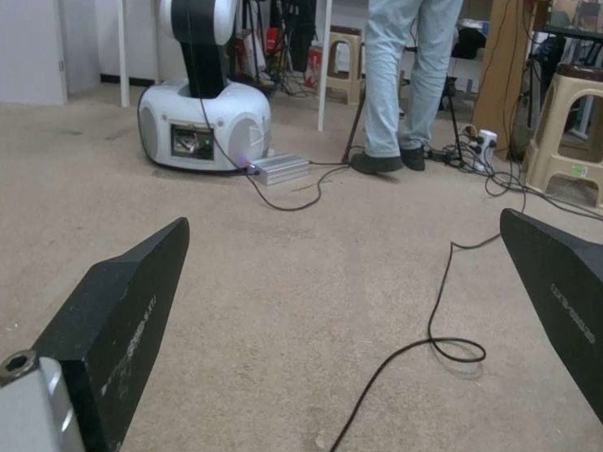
depth check: the surface at (511, 114) vs the surface at (97, 131), which is farther Answer: The surface at (511, 114).
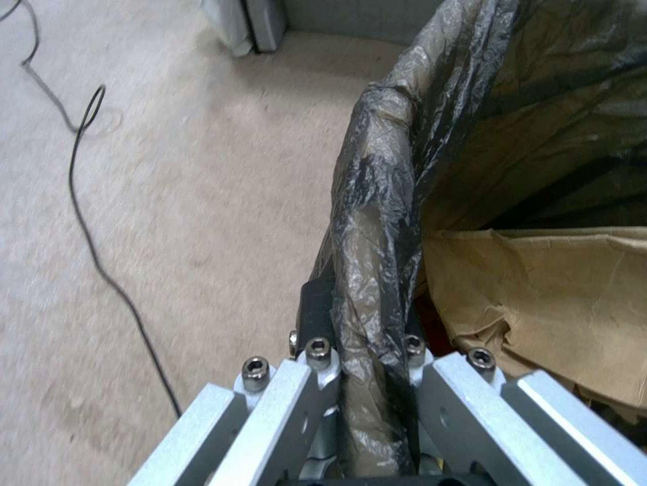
depth check: the surface at (489, 136) vs the surface at (216, 181), which is farther Answer: The surface at (216, 181).
